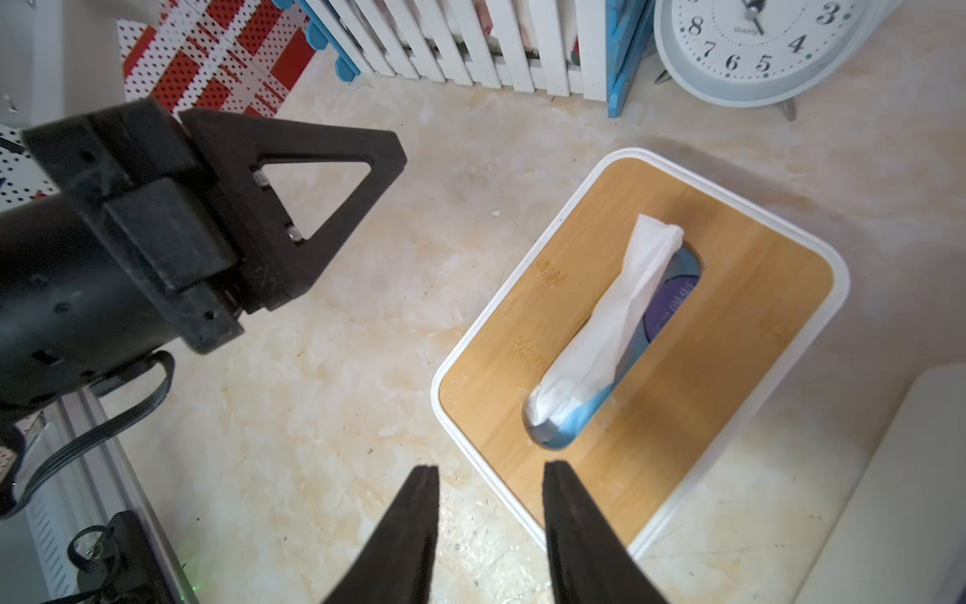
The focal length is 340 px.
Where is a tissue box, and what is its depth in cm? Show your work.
Pixel: (732, 323)
Edge pixels: (506, 503), (746, 200)
Apparent size = sqrt((746 - 506)**2 + (503 - 200)**2) = 387 px
Physical size ~ 18.7 cm
Distance = focal length * physical size / apparent size = 340 * 18.7 / 387 = 16.4 cm
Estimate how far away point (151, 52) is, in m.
0.354
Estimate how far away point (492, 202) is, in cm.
28.5
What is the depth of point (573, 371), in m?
0.171
